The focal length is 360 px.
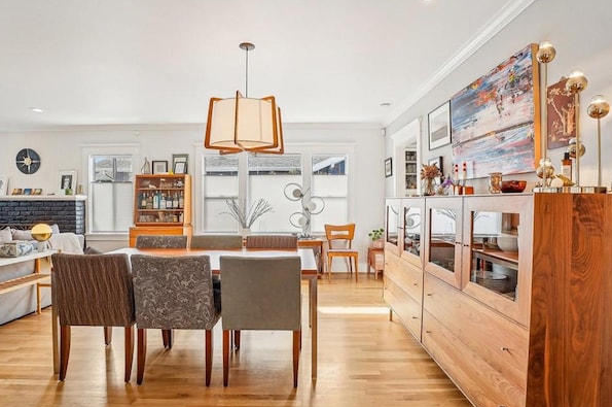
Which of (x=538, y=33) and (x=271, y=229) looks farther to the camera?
(x=271, y=229)

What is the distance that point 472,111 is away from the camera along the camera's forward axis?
292 cm

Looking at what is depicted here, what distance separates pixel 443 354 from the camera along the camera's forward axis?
2249 millimetres

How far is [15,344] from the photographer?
9.59ft

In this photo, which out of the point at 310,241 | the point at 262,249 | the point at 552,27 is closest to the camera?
the point at 552,27

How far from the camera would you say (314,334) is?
2.37 m

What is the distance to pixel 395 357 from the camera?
274 cm

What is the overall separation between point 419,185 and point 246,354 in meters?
2.52

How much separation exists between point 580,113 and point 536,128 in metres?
0.31

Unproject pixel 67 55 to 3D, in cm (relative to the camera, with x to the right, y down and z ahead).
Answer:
(-209, -130, 313)

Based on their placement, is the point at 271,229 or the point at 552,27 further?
the point at 271,229

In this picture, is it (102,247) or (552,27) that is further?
(102,247)

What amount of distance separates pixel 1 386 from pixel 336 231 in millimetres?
4357

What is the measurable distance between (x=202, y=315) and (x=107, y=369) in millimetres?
928

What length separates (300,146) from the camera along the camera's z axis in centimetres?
603

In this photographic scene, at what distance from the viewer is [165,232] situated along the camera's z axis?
222 inches

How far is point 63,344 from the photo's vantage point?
236cm

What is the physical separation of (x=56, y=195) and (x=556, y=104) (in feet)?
22.8

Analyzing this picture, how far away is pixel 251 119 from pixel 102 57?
65.7 inches

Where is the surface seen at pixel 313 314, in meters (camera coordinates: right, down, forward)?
(0.05, 0.76, 2.43)

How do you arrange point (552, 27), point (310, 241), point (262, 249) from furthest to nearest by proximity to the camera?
point (310, 241) > point (262, 249) > point (552, 27)

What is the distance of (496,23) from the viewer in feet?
8.32

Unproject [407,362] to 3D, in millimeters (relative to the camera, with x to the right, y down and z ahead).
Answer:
(763, 1189, 2653)
